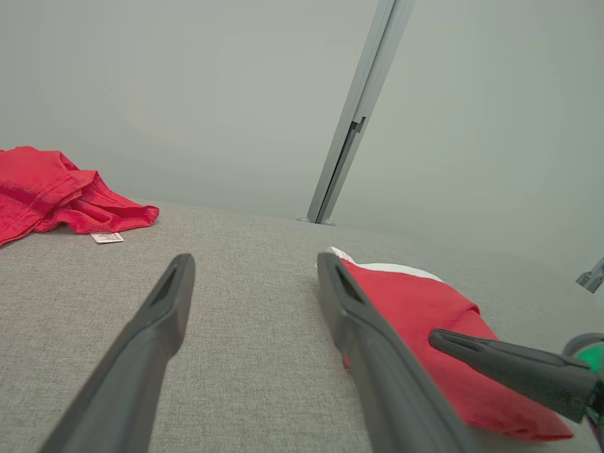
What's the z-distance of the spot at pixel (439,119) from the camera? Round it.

76 centimeters

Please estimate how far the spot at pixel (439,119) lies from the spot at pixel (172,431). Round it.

80 centimeters

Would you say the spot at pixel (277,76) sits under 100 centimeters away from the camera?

yes

